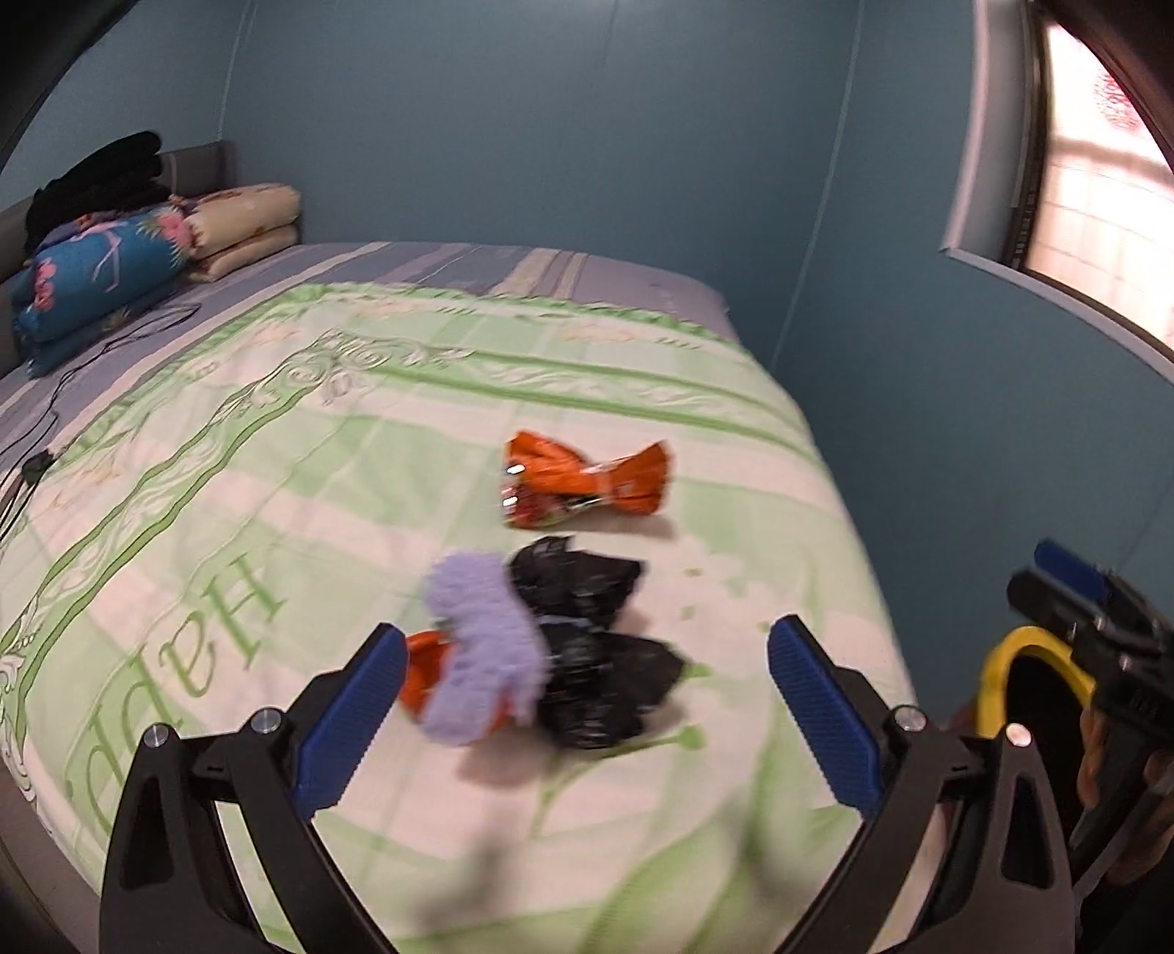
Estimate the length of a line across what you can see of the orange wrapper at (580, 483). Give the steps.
Actual span ≈ 11.9 cm
Opposite edges: (503, 477), (664, 491)
Apparent span = sqrt((664 - 503)^2 + (491 - 477)^2) = 162 px
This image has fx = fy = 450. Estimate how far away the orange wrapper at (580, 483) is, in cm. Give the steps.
Distance from the camera = focal length * actual span / apparent span = 450 * 11.9 / 162 = 33.1 cm
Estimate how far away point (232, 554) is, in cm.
25.6
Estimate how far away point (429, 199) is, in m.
1.366
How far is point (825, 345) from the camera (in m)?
1.192
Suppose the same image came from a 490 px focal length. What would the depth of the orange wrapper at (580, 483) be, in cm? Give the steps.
Distance from the camera = focal length * actual span / apparent span = 490 * 11.9 / 162 = 36.0 cm
